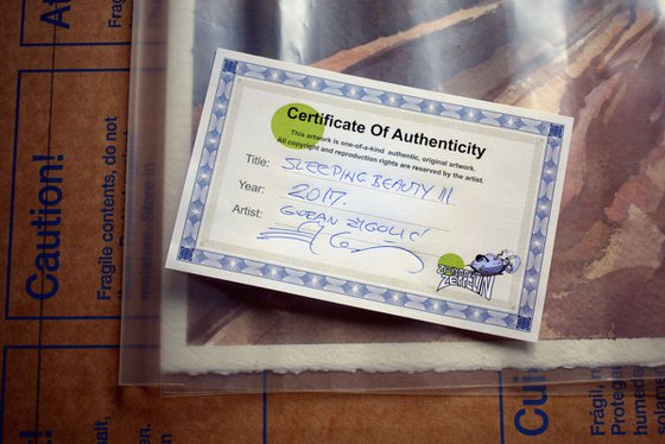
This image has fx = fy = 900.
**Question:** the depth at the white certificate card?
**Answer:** Approximately 0.219 metres.

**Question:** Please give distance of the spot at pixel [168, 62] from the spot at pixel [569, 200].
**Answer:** My estimate is 0.105 metres.

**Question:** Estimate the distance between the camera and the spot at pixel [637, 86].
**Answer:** About 0.226 metres.

